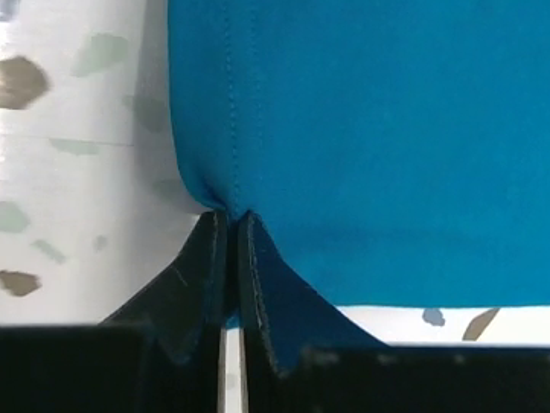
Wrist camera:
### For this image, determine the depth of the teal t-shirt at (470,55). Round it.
18 cm

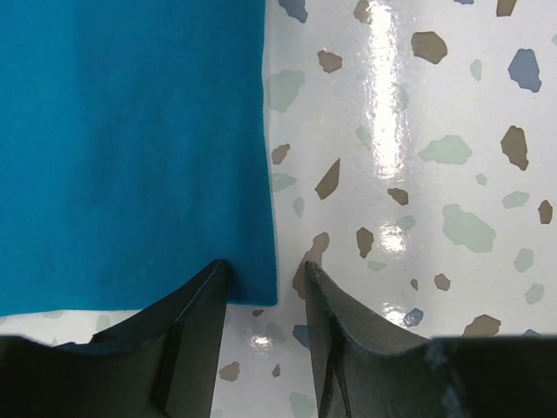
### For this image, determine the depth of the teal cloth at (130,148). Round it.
15 cm

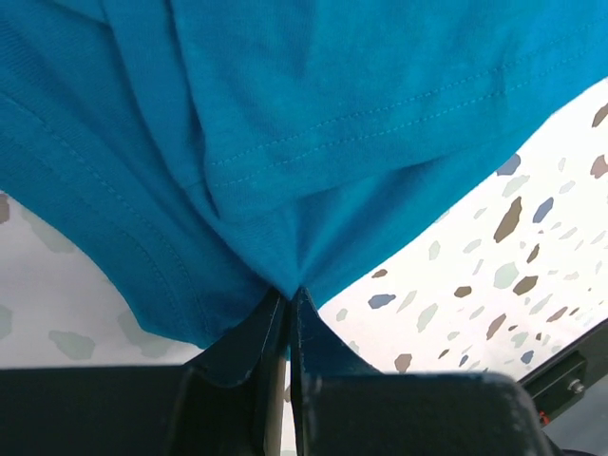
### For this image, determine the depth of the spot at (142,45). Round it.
10 cm

